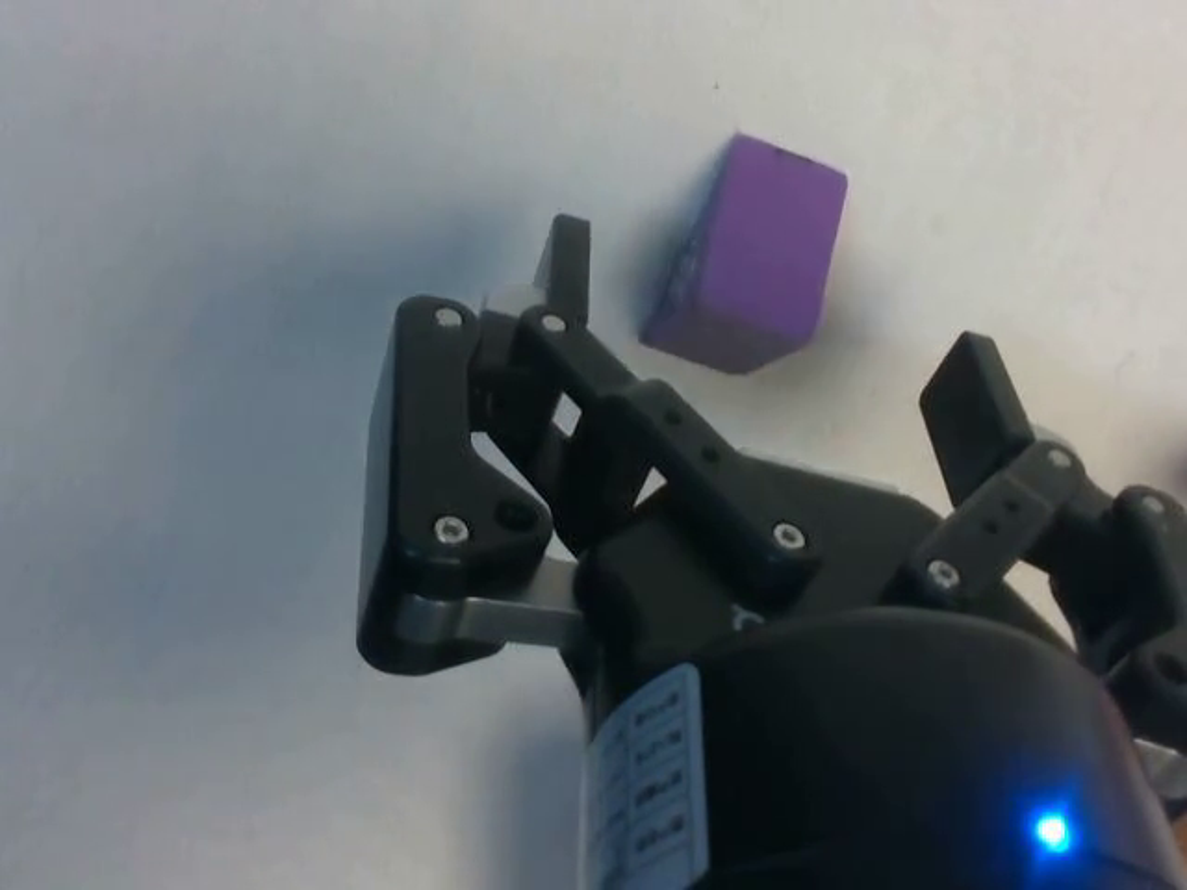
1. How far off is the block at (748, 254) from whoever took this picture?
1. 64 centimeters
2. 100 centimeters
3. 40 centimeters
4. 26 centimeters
4
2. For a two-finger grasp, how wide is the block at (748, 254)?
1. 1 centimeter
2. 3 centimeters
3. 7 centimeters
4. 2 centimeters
2
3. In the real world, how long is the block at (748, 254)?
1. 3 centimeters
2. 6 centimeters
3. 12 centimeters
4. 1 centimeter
2
